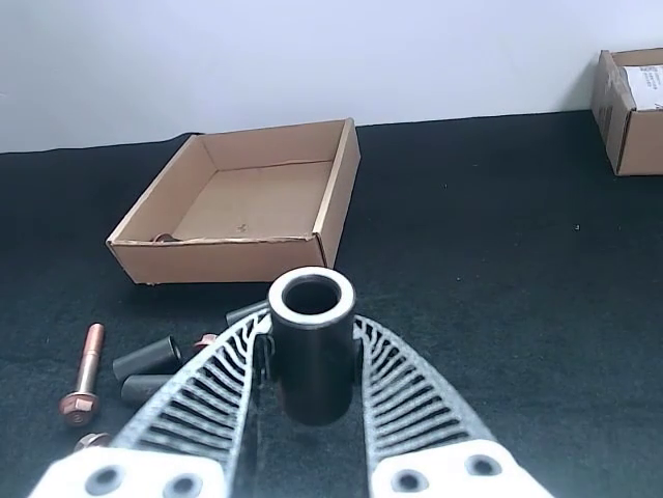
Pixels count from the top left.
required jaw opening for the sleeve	2 centimeters
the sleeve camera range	11 centimeters
